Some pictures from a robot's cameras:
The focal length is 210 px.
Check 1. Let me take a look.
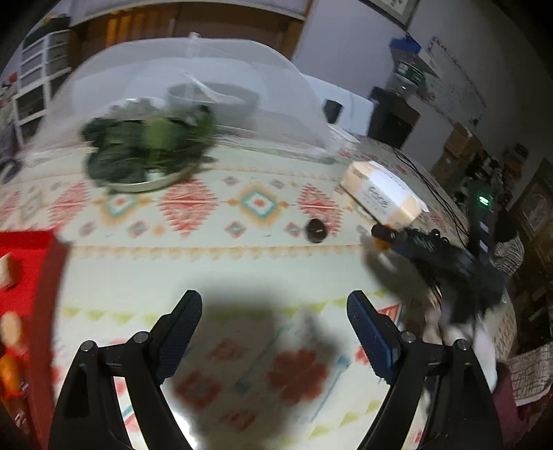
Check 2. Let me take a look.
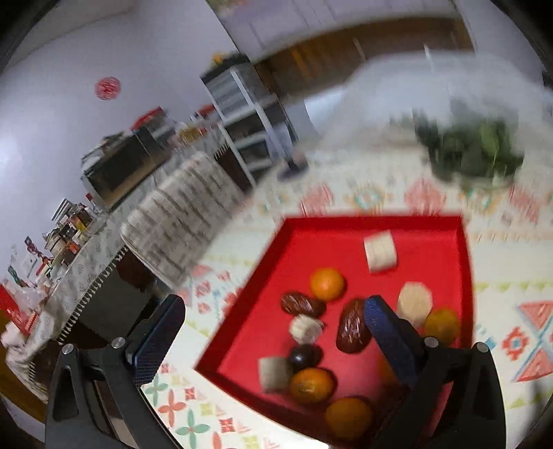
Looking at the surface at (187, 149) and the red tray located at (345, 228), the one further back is the surface at (187, 149).
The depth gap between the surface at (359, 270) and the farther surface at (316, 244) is 5.8 cm.
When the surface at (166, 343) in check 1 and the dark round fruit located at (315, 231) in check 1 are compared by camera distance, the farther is the dark round fruit located at (315, 231) in check 1.
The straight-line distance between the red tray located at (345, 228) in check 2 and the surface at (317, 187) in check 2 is 15.1 cm.
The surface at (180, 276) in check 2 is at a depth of 53.8 cm.
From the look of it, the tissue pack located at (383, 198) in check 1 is 29.2 cm from the camera.
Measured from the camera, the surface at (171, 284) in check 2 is 52.1 cm away.
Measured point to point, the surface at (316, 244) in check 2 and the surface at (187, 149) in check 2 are 124.7 cm apart.
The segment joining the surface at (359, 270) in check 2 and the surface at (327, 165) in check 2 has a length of 28.3 cm.
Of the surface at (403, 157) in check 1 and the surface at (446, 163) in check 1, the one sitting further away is the surface at (446, 163) in check 1.
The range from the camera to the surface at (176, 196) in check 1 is 24.1 cm.
